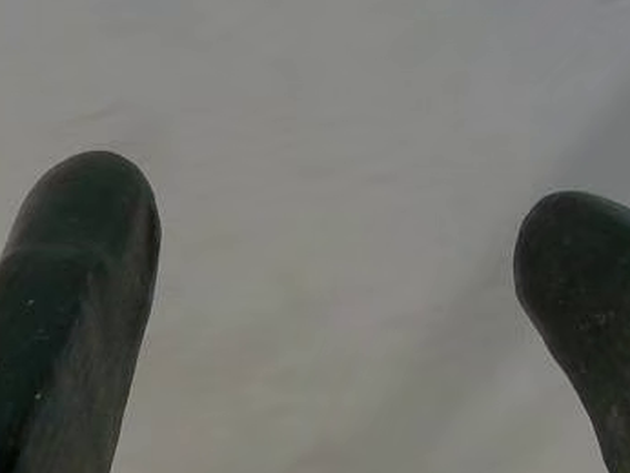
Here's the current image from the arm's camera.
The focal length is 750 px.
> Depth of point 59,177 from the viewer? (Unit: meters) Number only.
0.095
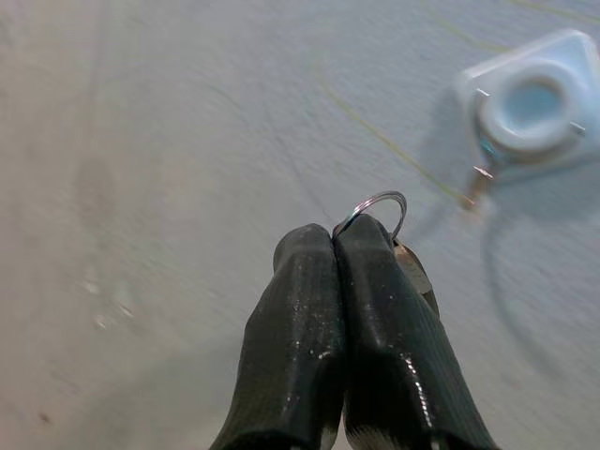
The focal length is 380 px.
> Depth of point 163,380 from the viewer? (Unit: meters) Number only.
0.240
